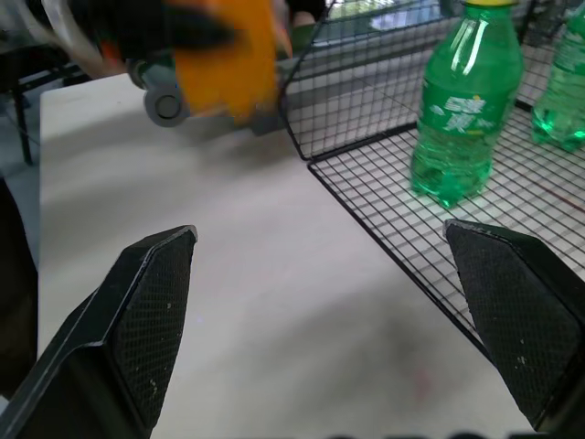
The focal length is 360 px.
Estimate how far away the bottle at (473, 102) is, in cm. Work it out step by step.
Actual span ≈ 5.7 cm
Edge pixels: (424, 87), (508, 113)
Span in the image = √((508 − 424)² + (113 − 87)²) = 88 px
Depth = focal length × actual span / span in the image = 360 × 5.7 / 88 = 23.3 cm
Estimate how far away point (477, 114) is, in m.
0.23
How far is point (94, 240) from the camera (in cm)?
28.2
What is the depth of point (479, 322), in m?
0.09
